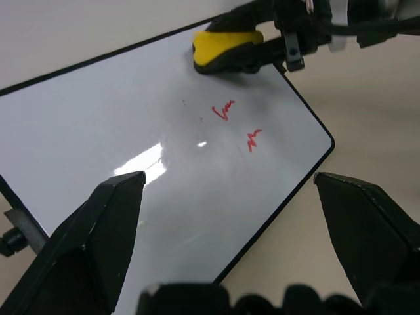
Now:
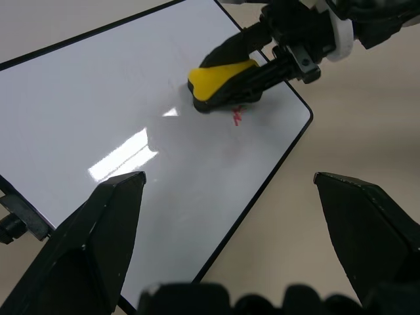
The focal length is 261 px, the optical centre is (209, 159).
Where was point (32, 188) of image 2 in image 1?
[38, 203]
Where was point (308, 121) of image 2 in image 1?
[329, 149]
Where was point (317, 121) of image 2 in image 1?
[338, 150]
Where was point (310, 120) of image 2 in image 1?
[331, 148]
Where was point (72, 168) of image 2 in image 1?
[78, 186]
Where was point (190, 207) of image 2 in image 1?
[192, 233]
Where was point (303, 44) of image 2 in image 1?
moved
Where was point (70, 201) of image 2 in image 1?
hidden
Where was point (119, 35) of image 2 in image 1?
[140, 55]
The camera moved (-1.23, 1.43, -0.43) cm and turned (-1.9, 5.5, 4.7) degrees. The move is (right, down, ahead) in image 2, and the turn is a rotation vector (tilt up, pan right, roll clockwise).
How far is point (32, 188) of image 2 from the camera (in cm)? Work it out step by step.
Same point in image 1: (38, 203)
Lens distortion: small
Corrected for the turn = (38, 203) rotated by (1.9, -5.5, -4.7) degrees = (5, 213)
Parallax in x = 5 - 32 = -27 px
Pixels from centre = 5 - 209 = -204 px
Depth = (focal length * move right - pixels from centre * move ahead) / parallax = (261 * (-1.23) - (-204) * (-0.43)) / (-27) = (-321.03 - 87.72) / (-27) = -408.75 / (-27) = 15.1 cm
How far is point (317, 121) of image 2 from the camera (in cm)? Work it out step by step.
Same point in image 1: (338, 150)
Lens distortion: small
Corrected for the turn = (338, 150) rotated by (1.9, -5.5, -4.7) degrees = (307, 133)
Parallax in y = 133 - 121 = 12 px
Pixels from centre = 133 - 159 = -26 px
Depth = (focal length * move down - pixels from centre * move ahead) / parallax = (261 * 1.43 - (-26) * (-0.43)) / 12 = (373.23 - 11.18) / 12 = 362.05 / 12 = 30.2 cm
